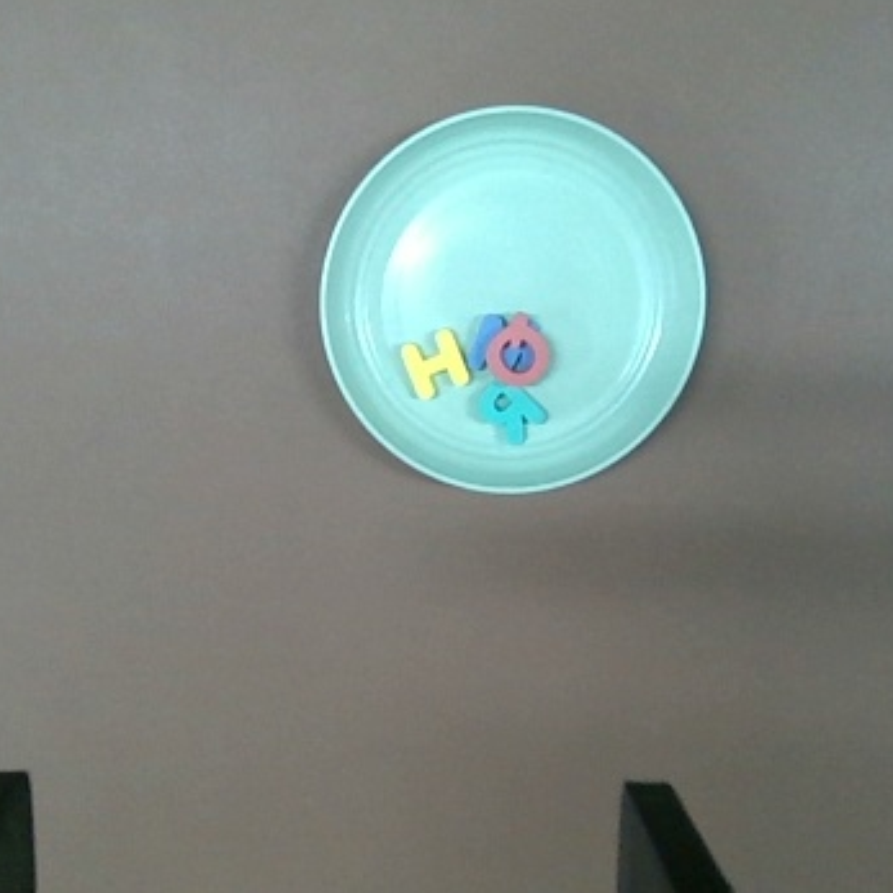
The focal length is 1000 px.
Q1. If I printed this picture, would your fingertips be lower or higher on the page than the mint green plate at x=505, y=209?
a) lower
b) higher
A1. a

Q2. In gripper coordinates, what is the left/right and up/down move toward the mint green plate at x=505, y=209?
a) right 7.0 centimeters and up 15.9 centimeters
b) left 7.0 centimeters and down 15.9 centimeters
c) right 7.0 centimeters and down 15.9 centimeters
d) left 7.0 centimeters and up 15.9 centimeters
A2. a

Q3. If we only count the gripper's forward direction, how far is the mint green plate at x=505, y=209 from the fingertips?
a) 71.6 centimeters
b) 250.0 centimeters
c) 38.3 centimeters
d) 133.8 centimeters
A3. c

